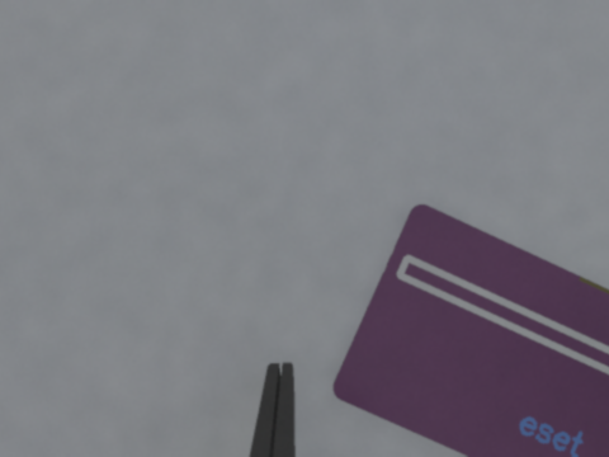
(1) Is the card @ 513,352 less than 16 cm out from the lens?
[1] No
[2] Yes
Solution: [2] Yes
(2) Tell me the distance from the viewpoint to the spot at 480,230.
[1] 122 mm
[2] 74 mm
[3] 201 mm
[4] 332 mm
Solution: [1] 122 mm
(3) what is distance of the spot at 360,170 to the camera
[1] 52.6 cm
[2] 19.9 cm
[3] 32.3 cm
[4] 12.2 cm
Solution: [4] 12.2 cm
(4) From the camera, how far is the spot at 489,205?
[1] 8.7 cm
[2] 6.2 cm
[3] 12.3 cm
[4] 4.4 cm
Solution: [3] 12.3 cm
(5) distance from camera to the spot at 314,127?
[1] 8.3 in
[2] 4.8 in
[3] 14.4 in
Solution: [2] 4.8 in
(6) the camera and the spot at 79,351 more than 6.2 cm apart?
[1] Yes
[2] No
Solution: [1] Yes
